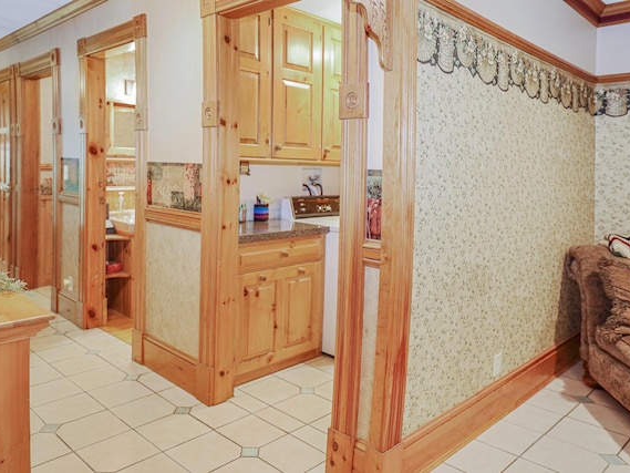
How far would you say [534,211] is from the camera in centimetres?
308

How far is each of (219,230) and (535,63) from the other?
1.95m

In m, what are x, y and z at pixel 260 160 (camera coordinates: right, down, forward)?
(-0.36, -0.50, 3.55)

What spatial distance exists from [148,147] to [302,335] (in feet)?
5.09

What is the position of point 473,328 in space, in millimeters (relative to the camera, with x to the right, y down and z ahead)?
(755, 439, 2603)

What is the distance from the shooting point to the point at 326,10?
3676mm

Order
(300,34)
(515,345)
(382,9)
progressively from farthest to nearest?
(300,34) > (515,345) > (382,9)

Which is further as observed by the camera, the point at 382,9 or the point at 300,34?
the point at 300,34

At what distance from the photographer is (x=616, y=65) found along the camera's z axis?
3774 mm

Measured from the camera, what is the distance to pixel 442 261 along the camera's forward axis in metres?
2.33

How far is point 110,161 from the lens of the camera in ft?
16.7

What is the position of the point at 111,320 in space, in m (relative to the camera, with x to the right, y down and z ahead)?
(-1.68, 0.70, 4.44)

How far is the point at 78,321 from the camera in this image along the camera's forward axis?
4276mm

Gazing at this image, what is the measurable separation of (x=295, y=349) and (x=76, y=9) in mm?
2967

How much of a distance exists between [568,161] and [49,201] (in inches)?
183

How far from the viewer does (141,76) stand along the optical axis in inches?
132

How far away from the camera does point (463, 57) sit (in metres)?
2.36

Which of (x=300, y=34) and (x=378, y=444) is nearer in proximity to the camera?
(x=378, y=444)

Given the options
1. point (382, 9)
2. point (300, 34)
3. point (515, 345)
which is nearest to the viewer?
point (382, 9)

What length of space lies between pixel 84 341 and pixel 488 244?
2.93 metres

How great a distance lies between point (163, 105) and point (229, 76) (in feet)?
1.94

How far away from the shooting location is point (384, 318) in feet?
6.83

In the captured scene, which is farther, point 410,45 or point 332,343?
point 332,343
